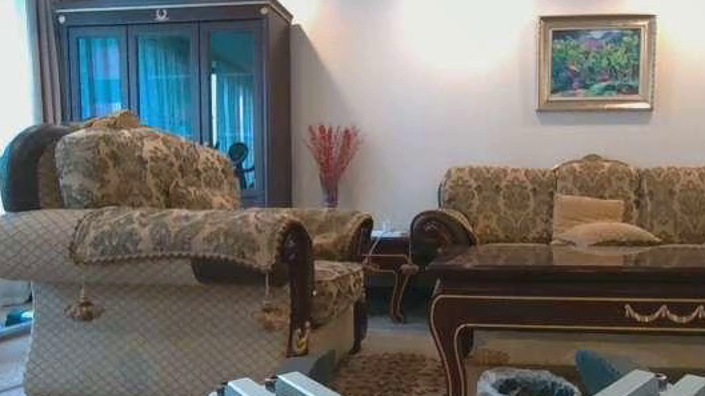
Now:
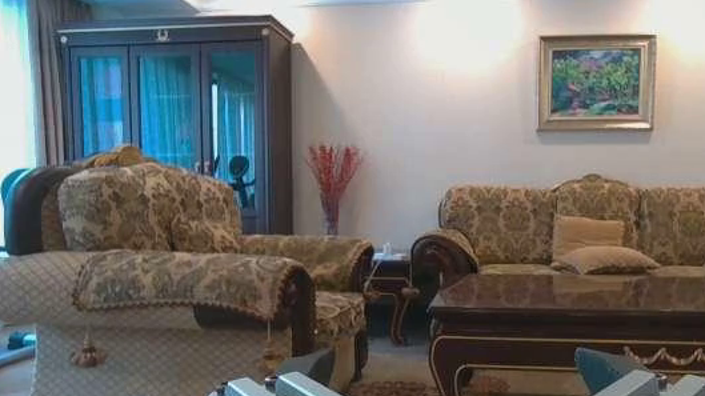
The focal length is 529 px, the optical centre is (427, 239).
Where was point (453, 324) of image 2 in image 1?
[453, 283]
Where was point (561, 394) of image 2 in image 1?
[563, 364]
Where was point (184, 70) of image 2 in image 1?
[183, 49]
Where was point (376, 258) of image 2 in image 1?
[375, 234]
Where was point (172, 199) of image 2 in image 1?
[170, 163]
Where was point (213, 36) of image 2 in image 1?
[212, 15]
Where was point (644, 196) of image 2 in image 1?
[644, 175]
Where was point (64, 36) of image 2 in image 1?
[62, 16]
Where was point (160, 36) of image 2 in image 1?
[159, 16]
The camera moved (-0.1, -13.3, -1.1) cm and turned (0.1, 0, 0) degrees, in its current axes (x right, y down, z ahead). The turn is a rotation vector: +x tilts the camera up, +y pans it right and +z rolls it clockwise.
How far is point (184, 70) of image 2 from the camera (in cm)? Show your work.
In image 1: (183, 49)
Lens distortion: small
With the camera's turn undone = (183, 49) rotated by (-0.1, 0, 0) degrees = (183, 50)
Shift in y = 50 − 70 = -20 px
Pixels from centre = 50 − 239 = -189 px
Depth = (focal length × move down − pixels from centre × move ahead) ÷ shift = (529 × (-13.3) − (-189) × (-1.1)) ÷ (-20) = (-7035.7 − 207.9) ÷ (-20) = -7243.6 ÷ (-20) = 362.2 cm
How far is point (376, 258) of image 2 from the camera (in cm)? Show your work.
In image 1: (375, 234)
Lens distortion: small
With the camera's turn undone = (375, 234) rotated by (-0.1, 0, 0) degrees = (375, 235)
Shift in y = 235 − 258 = -23 px
Pixels from centre = 235 − 239 = -4 px
Depth = (focal length × move down − pixels from centre × move ahead) ÷ shift = (529 × (-13.3) − (-4) × (-1.1)) ÷ (-23) = (-7035.7 − 4.4) ÷ (-23) = -7040.1 ÷ (-23) = 306.1 cm
